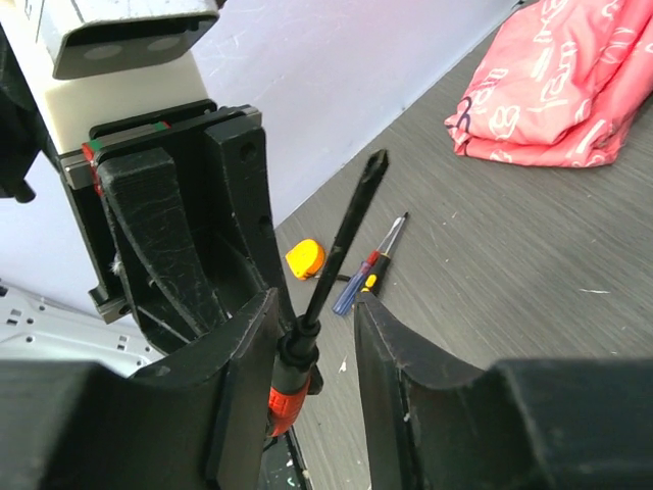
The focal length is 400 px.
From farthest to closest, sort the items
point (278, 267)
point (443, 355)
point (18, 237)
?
point (18, 237) > point (278, 267) > point (443, 355)

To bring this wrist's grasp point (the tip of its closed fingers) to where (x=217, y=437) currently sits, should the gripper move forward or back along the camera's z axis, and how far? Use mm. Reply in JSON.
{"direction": "back", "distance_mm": 81}

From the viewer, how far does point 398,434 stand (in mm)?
69

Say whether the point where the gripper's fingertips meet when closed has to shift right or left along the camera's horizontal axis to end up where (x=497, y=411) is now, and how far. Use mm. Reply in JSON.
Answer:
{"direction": "right", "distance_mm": 19}

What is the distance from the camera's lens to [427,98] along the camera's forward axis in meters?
0.668

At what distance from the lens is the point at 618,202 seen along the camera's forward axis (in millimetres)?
412

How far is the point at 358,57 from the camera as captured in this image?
0.666 meters

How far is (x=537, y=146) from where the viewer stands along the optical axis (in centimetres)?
46.8

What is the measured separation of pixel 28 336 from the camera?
39.2cm

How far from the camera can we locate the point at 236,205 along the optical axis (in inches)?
6.20

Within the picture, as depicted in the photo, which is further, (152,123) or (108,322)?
(108,322)

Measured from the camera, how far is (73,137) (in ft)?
0.446

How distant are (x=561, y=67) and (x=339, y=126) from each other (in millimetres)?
376

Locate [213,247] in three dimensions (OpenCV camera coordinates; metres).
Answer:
(-0.046, -0.001, 0.170)

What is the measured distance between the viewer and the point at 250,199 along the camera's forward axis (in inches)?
6.35

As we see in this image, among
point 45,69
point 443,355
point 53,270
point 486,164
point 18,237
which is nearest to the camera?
point 443,355

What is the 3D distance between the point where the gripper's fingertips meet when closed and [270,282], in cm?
2.8

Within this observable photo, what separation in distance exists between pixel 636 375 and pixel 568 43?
1.743 ft

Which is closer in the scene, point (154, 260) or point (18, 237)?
point (154, 260)

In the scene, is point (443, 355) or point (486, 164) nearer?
point (443, 355)

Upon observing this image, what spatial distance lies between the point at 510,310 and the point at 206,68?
0.530 metres

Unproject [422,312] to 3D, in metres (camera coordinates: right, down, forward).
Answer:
(0.124, 0.077, 0.486)

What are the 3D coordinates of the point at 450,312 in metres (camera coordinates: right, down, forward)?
(0.150, 0.074, 0.465)

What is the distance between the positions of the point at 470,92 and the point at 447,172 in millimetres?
112

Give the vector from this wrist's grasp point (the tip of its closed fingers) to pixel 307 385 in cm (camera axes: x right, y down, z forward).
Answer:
(-0.3, 3.6, 1.0)

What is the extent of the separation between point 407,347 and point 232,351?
1.52 inches

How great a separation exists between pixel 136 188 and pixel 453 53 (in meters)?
0.746
